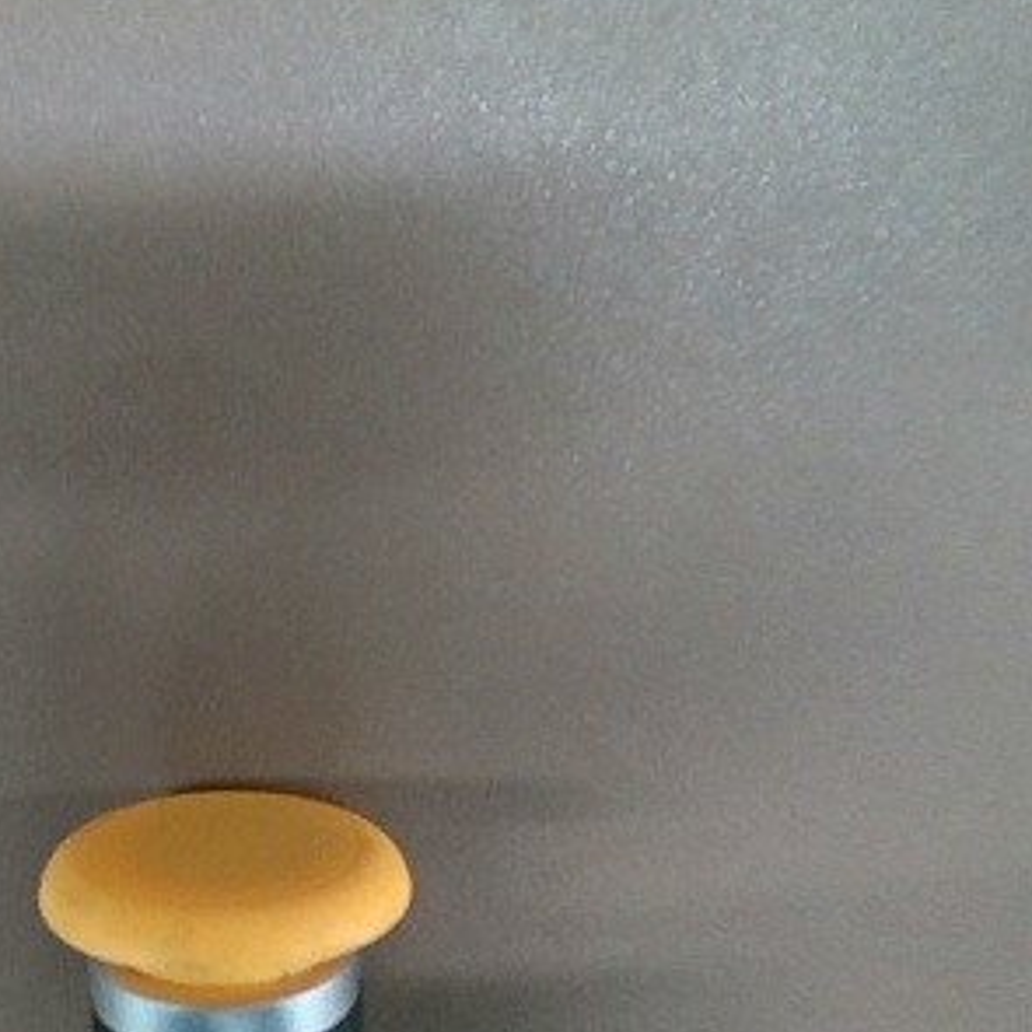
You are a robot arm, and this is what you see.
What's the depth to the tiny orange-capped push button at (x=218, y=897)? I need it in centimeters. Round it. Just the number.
14

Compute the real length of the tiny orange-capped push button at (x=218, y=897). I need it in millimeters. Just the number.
38

